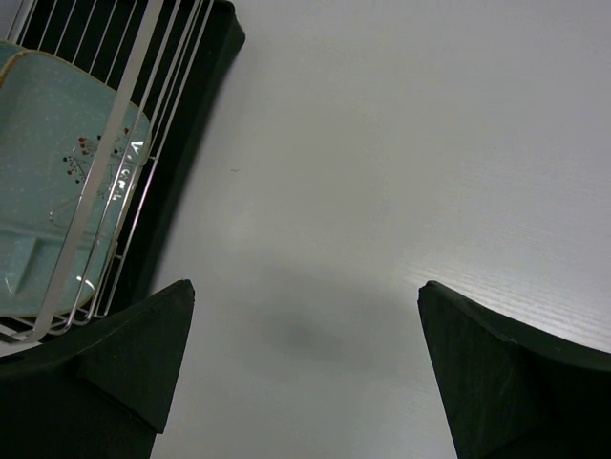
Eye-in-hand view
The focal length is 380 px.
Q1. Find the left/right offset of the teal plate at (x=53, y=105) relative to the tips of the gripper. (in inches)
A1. Left: 8.6 inches

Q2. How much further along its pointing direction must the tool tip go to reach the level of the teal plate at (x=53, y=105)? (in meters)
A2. Roughly 0.214 meters

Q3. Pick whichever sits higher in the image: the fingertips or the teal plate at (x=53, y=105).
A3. The teal plate at (x=53, y=105)

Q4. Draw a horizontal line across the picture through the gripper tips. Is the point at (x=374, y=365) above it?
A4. No

